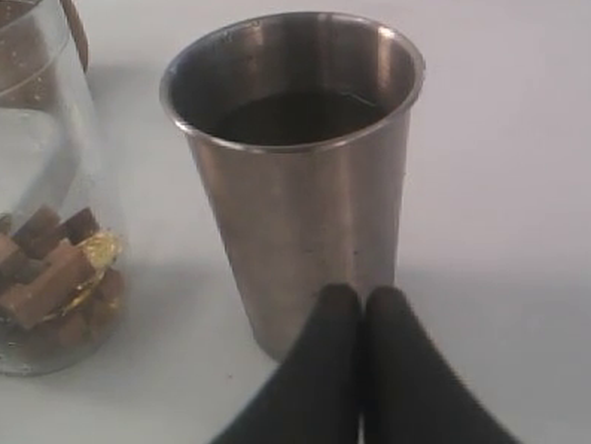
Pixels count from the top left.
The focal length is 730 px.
So how far away from us is point x=393, y=5 in this picture? Round it.
Answer:
Around 54 cm
If you measured from the camera, would point x=75, y=18 or point x=548, y=392 be closer?
Answer:
Point x=548, y=392
What's the depth of point x=42, y=337 in this frame? Round it.
Answer:
Around 30 cm
What is the Euclidean distance between point x=145, y=443 and point x=393, y=5? Round it.
Answer:
Around 38 cm
